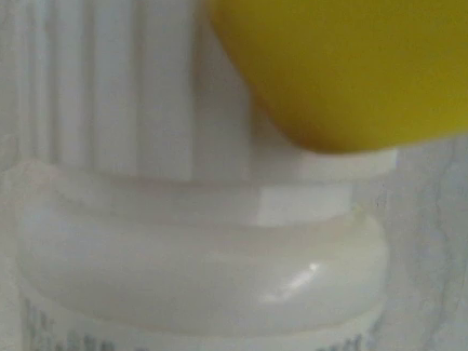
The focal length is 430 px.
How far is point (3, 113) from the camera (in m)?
0.304
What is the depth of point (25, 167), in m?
0.291
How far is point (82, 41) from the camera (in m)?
0.048
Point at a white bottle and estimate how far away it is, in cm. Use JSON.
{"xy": [203, 267], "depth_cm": 4.7}
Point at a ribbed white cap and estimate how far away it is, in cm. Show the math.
Pixel: (134, 92)
Opposite edges: (206, 9), (206, 181)
Size in the image = 181 - 9 = 172 px
Physical size: about 1.8 cm
Depth = focal length * physical size / size in the image = 430 * 1.8 / 172 = 4.5 cm
